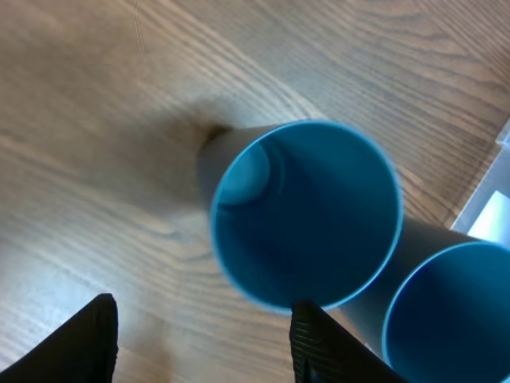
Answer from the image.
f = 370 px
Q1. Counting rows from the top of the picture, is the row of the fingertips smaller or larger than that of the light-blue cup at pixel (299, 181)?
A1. larger

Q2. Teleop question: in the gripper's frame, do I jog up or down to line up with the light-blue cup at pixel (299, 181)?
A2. down

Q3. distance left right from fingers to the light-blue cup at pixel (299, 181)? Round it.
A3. right by 3 inches

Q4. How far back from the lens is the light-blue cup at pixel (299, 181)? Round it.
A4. 11 inches

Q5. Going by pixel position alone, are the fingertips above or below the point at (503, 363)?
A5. above

